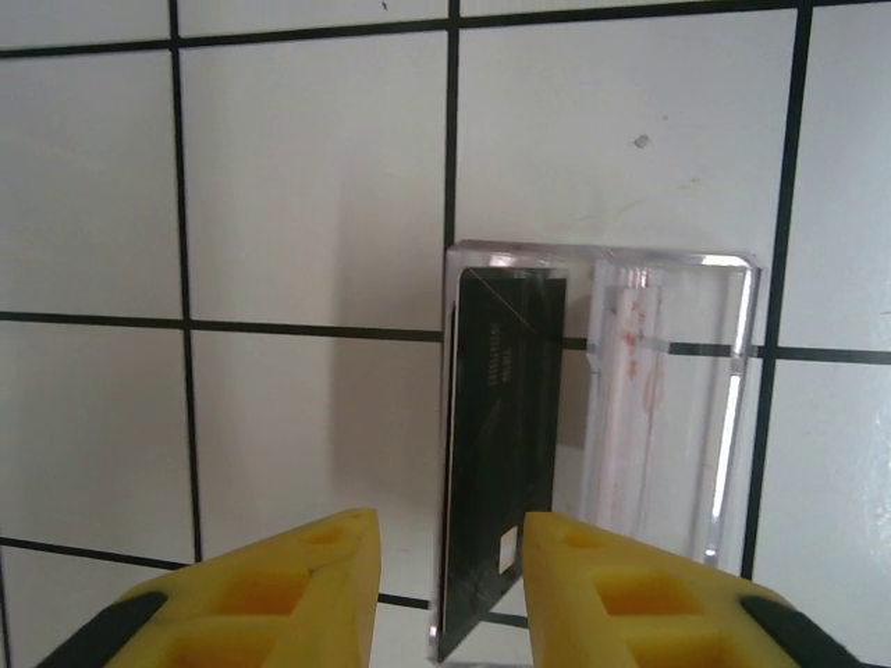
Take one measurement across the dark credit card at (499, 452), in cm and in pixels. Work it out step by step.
Real size ~ 8.9 cm
Edges: (489, 614), (511, 267)
Size in the image = sqrt((511 - 489)**2 + (614 - 267)**2) = 348 px
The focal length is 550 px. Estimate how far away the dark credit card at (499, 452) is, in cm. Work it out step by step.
Distance = focal length * real size / size in the image = 550 * 8.9 / 348 = 14.1 cm
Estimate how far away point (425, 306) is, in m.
0.186
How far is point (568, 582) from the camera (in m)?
0.067
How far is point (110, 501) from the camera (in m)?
0.225
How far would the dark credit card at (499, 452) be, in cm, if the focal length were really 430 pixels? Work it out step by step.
Distance = focal length * real size / size in the image = 430 * 8.9 / 348 = 11.0 cm
